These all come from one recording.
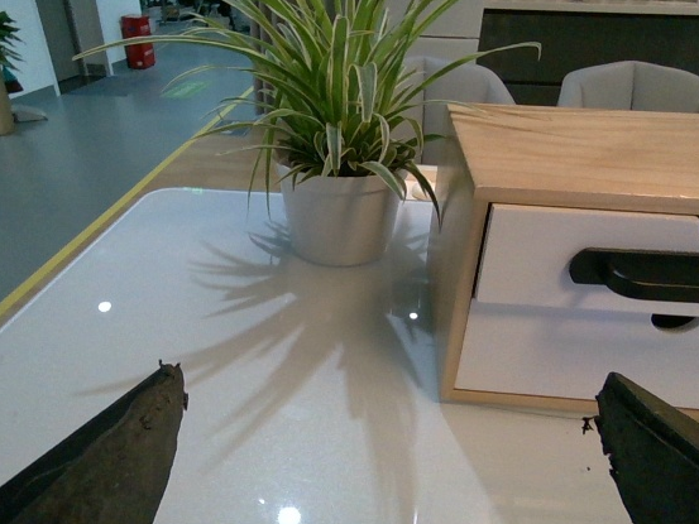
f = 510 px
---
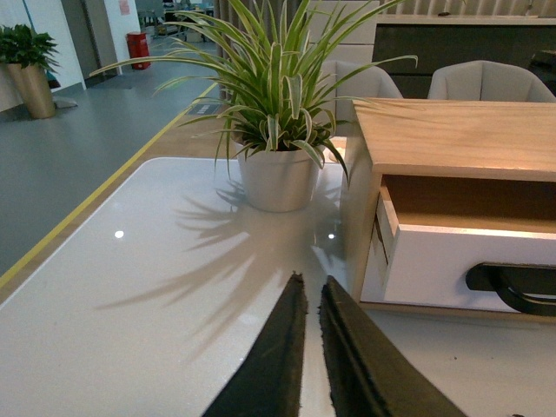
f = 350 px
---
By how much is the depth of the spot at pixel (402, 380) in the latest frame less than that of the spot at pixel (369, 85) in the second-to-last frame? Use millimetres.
368
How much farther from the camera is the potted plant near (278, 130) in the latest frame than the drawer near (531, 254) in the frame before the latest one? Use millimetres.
143
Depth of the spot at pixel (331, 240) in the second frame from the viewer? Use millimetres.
585
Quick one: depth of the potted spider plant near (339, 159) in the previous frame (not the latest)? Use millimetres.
554
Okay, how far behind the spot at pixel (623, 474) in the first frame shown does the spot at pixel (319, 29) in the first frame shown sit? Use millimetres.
439
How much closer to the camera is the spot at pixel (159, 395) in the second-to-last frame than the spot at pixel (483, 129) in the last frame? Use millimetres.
332
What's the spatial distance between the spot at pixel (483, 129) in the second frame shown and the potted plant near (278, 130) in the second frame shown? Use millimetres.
262
